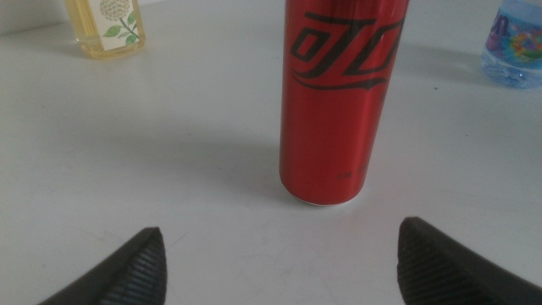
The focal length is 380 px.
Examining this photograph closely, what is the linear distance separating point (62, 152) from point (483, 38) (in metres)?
0.453

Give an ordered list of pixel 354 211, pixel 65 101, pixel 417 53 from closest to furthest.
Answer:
pixel 354 211
pixel 65 101
pixel 417 53

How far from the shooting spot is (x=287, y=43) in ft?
0.600

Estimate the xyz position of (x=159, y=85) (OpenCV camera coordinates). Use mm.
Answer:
(-109, -65, 362)

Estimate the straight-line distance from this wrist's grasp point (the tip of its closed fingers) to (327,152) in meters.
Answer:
0.098

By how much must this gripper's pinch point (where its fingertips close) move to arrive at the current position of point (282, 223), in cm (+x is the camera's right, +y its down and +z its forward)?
(0.1, 1.4, 11.7)

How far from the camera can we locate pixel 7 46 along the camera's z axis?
1.396 ft

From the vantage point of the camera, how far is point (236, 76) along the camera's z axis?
0.375 m

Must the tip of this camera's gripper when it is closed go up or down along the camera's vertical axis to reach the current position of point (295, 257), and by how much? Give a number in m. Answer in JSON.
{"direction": "down", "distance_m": 0.030}

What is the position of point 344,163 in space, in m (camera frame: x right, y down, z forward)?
(0.039, 0.005, 0.215)

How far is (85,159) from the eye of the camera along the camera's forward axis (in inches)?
10.96

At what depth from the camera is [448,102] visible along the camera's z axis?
342mm

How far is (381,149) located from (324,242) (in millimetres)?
100

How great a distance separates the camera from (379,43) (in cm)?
16.6

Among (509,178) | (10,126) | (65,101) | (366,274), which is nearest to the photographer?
(366,274)

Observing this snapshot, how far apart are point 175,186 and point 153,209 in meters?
0.023

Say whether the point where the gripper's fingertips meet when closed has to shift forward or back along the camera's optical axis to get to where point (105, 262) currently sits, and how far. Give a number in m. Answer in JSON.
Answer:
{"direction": "back", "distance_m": 0.026}

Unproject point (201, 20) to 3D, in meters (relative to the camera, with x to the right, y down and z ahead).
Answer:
(-0.092, -0.167, 0.480)

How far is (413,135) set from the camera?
0.305 metres

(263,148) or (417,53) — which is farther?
(417,53)

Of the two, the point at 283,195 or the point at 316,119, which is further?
the point at 283,195

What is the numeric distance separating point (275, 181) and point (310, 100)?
89 mm

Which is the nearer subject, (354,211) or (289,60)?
(289,60)

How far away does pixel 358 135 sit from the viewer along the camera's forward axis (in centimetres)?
20.3

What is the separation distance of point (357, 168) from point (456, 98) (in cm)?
17.9

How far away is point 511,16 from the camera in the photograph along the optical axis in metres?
0.334
